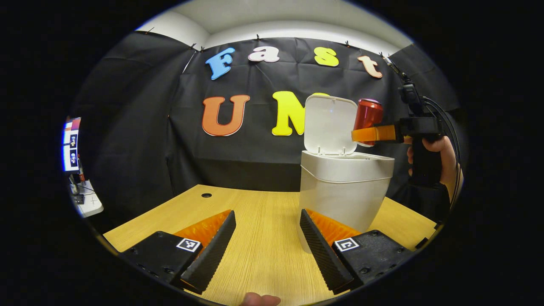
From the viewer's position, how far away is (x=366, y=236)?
2.50 inches

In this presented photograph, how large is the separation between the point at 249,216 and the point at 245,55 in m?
1.06

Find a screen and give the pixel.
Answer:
[70, 146]

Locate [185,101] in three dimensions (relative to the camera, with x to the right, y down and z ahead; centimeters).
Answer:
(-53.0, -39.4, 66.8)

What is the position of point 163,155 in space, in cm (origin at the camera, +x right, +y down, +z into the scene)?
(-63.9, -0.8, 63.3)

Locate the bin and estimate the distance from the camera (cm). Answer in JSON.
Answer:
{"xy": [345, 187], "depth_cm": 19.2}

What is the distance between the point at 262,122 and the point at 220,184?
44.0cm

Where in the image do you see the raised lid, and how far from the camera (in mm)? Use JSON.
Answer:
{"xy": [330, 124], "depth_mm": 355}

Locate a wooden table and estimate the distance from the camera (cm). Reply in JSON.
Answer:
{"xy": [255, 225], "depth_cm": 37.6}

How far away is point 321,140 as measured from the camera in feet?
1.19

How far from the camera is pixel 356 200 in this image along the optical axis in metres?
0.20

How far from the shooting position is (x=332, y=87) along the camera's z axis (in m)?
0.67

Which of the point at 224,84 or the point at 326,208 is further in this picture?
the point at 224,84

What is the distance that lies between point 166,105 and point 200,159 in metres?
0.48

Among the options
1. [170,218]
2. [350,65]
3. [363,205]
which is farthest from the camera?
[350,65]

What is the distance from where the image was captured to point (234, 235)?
312 millimetres

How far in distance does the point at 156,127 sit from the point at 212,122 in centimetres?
36.7

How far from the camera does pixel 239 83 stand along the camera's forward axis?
2.282 feet

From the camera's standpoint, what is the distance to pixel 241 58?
680mm

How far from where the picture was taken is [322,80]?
2.196ft
